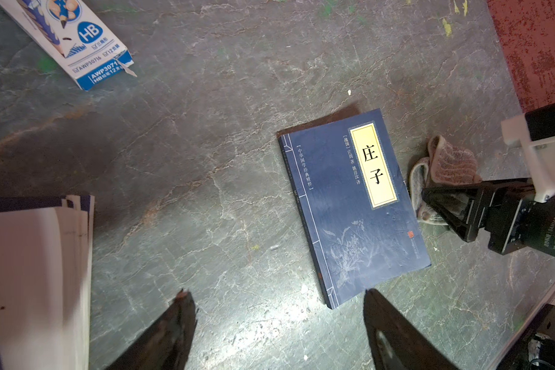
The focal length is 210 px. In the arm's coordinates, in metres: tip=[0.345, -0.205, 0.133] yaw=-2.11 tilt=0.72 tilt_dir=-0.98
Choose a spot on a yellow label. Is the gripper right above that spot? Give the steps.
Yellow label: at (365, 140)
Where the gripper would land: (236, 257)
Error right in the image ≈ 0.154 m
Error up in the image ≈ 0.126 m
Image right, in the arm's axes = (cos(yaw), sin(yaw)) = (cos(-2.11), sin(-2.11)) = (-0.513, -0.858)
Image up, in the arm's axes = (-sin(yaw), cos(yaw)) = (0.858, -0.513)
Move = error right * image right + error up * image up = 0.154 * (-0.513, -0.858) + 0.126 * (0.858, -0.513) = (0.029, -0.197) m
New position = tip + move = (0.345, -0.205) + (0.029, -0.197) = (0.374, -0.402) m
Distance to move = sqrt(0.029^2 + (-0.197)^2) = 0.199 m
Lined up (within 0.02 m)? 0.199 >= 0.02, so no
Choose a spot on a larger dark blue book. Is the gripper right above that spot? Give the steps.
Larger dark blue book: at (349, 187)
Where the gripper would land: (236, 257)
Error right in the image ≈ 0.129 m
Error up in the image ≈ 0.070 m
Image right, in the arm's axes = (cos(yaw), sin(yaw)) = (cos(-2.11), sin(-2.11)) = (-0.513, -0.858)
Image up, in the arm's axes = (-sin(yaw), cos(yaw)) = (0.858, -0.513)
Move = error right * image right + error up * image up = 0.129 * (-0.513, -0.858) + 0.070 * (0.858, -0.513) = (-0.006, -0.147) m
New position = tip + move = (0.345, -0.205) + (-0.006, -0.147) = (0.339, -0.352) m
Distance to move = sqrt((-0.006)^2 + (-0.147)^2) = 0.147 m
Lined up (within 0.02 m)? 0.147 >= 0.02, so no
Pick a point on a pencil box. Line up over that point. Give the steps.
Pencil box: at (59, 21)
Where the gripper would land: (236, 257)
Error right in the image ≈ -0.151 m
Error up in the image ≈ 0.182 m
Image right, in the arm's axes = (cos(yaw), sin(yaw)) = (cos(-2.11), sin(-2.11)) = (-0.513, -0.858)
Image up, in the arm's axes = (-sin(yaw), cos(yaw)) = (0.858, -0.513)
Move = error right * image right + error up * image up = -0.151 * (-0.513, -0.858) + 0.182 * (0.858, -0.513) = (0.234, 0.036) m
New position = tip + move = (0.345, -0.205) + (0.234, 0.036) = (0.579, -0.169) m
Distance to move = sqrt(0.234^2 + 0.036^2) = 0.237 m
Lined up to begin with (within 0.02 m)? 0.237 >= 0.02, so no
